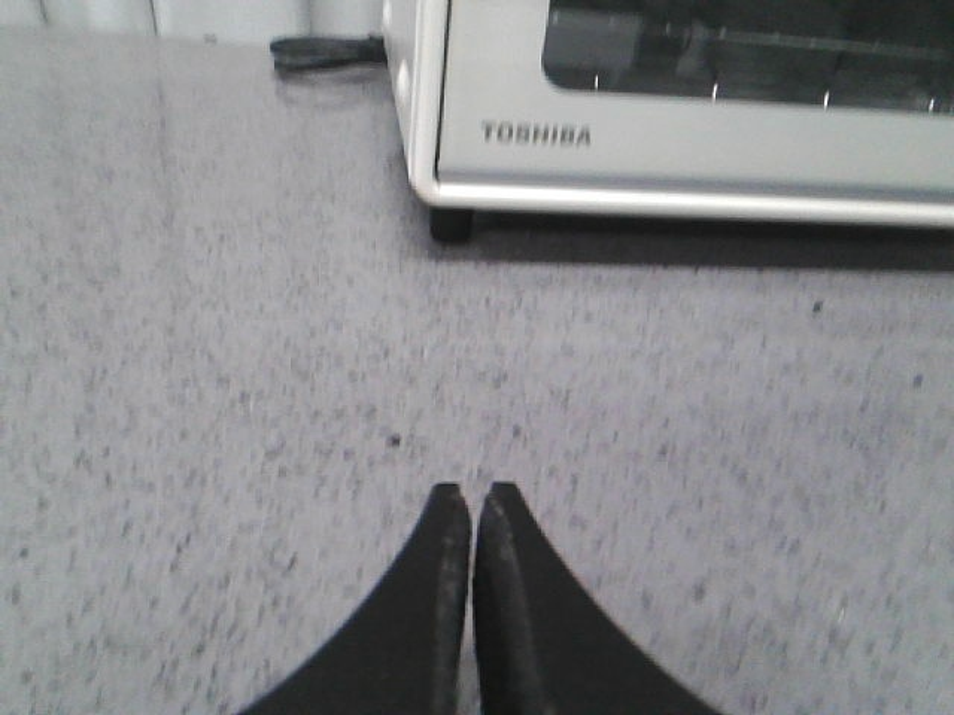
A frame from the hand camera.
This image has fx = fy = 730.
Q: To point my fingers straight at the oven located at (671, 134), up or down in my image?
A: up
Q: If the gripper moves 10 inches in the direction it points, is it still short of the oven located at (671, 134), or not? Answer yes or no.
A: no
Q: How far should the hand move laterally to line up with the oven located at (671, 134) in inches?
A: right by 2.9 inches
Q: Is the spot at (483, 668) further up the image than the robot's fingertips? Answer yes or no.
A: no
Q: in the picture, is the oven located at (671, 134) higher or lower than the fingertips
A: higher
